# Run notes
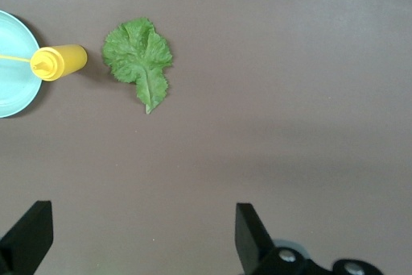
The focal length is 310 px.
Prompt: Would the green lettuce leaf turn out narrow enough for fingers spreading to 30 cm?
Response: yes

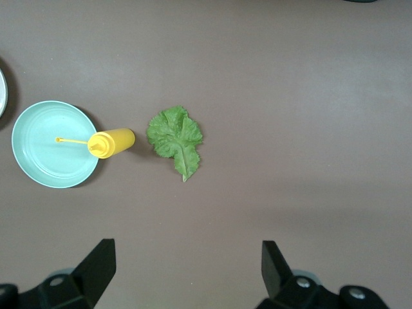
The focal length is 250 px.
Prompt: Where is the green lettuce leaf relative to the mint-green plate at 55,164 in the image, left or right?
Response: right

